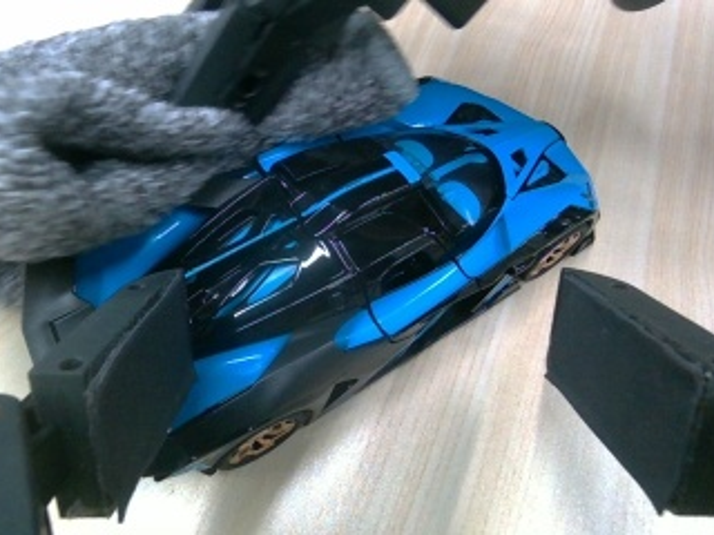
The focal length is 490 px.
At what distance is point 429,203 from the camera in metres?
0.119

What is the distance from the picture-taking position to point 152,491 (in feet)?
0.363

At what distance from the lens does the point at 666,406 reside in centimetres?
7.0

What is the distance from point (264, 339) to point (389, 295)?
0.099 feet

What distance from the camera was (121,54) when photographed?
0.118 meters

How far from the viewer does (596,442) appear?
12.2cm

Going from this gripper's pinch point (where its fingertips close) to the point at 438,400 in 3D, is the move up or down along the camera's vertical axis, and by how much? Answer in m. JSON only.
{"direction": "down", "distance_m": 0.027}

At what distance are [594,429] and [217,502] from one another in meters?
0.082

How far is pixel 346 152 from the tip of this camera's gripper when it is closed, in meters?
0.040

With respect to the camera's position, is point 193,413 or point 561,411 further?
point 561,411

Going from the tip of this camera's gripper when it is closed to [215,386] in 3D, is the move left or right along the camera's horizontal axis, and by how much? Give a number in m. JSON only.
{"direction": "left", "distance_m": 0.031}

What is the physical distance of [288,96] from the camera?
12.5 cm

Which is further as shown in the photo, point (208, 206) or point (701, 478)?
point (208, 206)

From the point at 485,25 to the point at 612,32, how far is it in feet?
0.177

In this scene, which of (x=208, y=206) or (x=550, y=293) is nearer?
(x=208, y=206)

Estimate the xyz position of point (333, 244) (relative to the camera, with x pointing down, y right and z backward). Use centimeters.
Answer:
(-0.5, -0.6, -11.0)

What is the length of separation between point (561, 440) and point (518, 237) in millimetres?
51

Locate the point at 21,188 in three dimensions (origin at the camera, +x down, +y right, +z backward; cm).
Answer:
(-1.6, -6.9, -9.4)

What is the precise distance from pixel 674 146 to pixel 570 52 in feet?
0.193

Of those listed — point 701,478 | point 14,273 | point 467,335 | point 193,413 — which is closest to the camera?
point 701,478

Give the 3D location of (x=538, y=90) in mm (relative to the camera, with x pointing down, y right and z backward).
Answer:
(-69, 70, -192)

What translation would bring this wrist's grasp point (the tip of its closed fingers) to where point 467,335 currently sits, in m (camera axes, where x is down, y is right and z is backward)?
(0.011, 0.028, -0.022)

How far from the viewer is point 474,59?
201 mm

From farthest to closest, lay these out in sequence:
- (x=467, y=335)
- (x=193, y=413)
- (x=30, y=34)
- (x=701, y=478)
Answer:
(x=30, y=34)
(x=467, y=335)
(x=193, y=413)
(x=701, y=478)

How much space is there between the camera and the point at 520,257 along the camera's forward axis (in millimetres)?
124

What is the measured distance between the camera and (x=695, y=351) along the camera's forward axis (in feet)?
0.222

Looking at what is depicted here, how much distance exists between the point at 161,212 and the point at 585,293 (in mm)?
94
